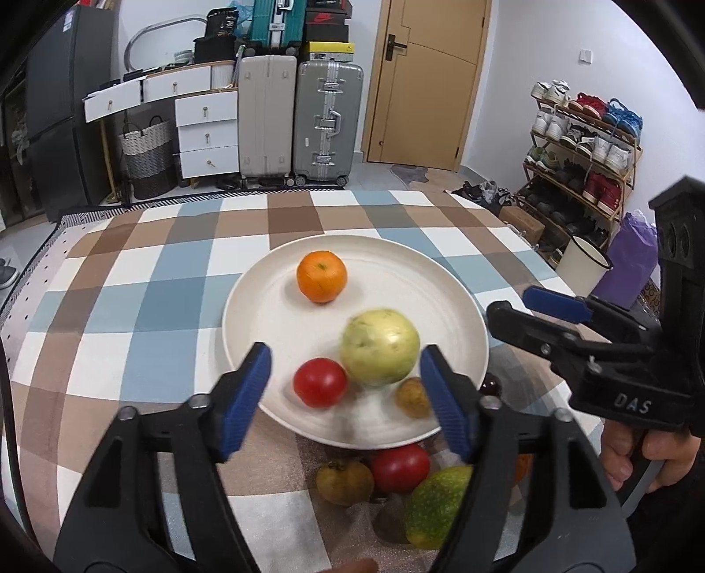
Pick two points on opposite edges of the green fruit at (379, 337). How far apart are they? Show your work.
Real size: about 4.8 cm
Edges: (379, 308), (379, 386)
Size in pixels = 386 - 308 = 78 px
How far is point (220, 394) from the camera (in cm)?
7.4
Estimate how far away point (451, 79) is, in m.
1.631
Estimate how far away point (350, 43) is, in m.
1.065
